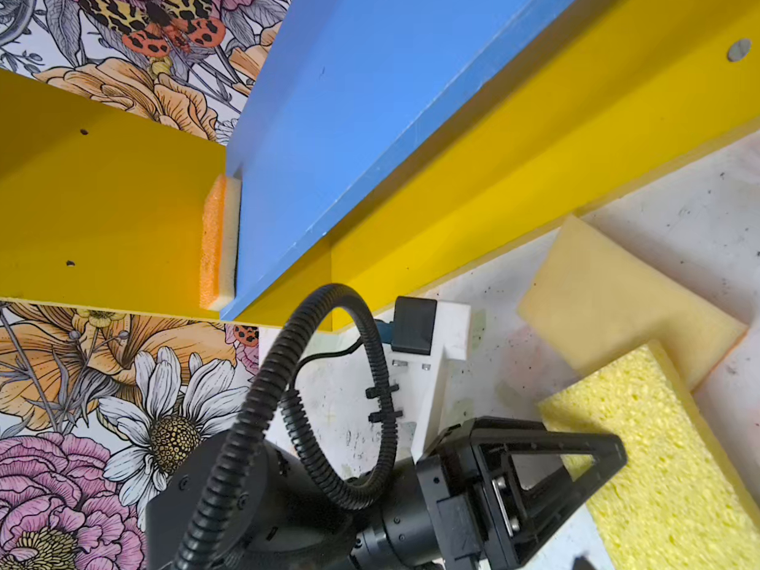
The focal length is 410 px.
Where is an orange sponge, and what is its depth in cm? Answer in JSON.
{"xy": [221, 210], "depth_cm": 40.7}
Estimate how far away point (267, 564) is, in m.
0.18
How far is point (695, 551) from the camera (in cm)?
19.5
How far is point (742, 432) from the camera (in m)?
0.20
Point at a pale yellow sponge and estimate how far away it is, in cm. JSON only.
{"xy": [700, 561], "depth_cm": 19.3}
